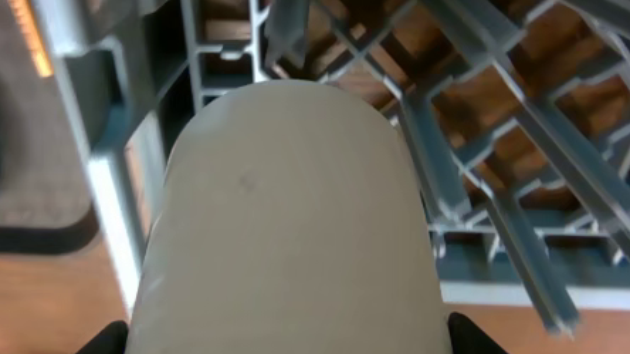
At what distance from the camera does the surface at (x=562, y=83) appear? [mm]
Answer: It's 213 mm away.
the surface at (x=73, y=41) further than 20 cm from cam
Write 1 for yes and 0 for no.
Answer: 0
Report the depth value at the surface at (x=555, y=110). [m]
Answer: The camera is 0.216 m from the surface at (x=555, y=110).
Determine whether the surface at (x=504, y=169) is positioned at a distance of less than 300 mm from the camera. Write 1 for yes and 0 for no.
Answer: 1
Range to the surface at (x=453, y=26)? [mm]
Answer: Maybe 166 mm.
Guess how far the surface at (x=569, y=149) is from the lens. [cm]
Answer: Its depth is about 19.9 cm.
